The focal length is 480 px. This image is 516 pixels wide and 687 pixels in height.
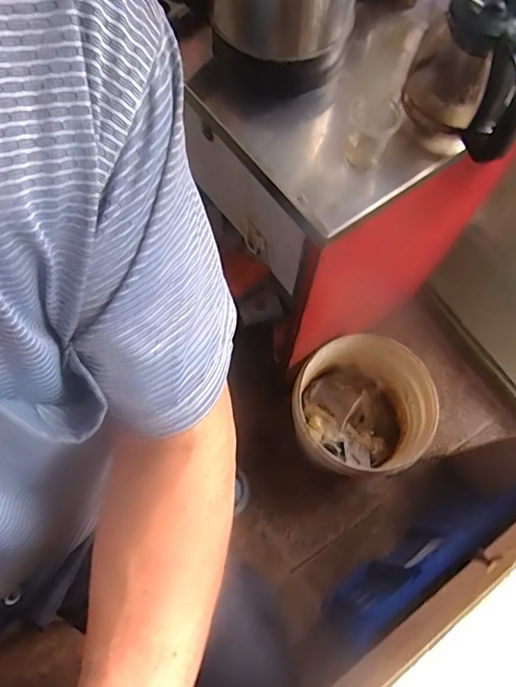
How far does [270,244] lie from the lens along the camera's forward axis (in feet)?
2.05

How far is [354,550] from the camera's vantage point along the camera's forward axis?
3.377 feet

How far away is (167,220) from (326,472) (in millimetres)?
950

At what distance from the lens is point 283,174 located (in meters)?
0.49

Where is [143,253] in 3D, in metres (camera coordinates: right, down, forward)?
(-0.054, -0.042, 0.224)

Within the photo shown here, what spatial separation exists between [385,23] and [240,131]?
0.29m

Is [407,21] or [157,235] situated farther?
[407,21]

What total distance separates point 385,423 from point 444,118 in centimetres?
77.9

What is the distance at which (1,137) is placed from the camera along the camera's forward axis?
0.17m

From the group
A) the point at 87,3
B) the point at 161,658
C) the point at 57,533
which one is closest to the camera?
the point at 87,3

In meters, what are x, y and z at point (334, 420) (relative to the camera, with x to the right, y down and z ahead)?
(0.171, 0.173, 1.062)

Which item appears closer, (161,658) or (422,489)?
(161,658)

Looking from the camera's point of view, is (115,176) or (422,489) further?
(422,489)

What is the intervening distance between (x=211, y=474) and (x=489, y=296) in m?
1.26

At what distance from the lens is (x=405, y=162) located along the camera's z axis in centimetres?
54.4

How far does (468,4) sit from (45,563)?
0.61 m

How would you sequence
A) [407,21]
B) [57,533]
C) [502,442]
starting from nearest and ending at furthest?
[57,533] < [407,21] < [502,442]

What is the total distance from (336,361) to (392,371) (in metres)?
0.12

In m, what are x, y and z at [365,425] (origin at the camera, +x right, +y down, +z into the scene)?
(0.242, 0.185, 1.068)

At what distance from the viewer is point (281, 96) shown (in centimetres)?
53.0

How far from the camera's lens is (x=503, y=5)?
16.81 inches

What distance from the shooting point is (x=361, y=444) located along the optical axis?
1.05 metres

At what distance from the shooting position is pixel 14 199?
0.17 meters
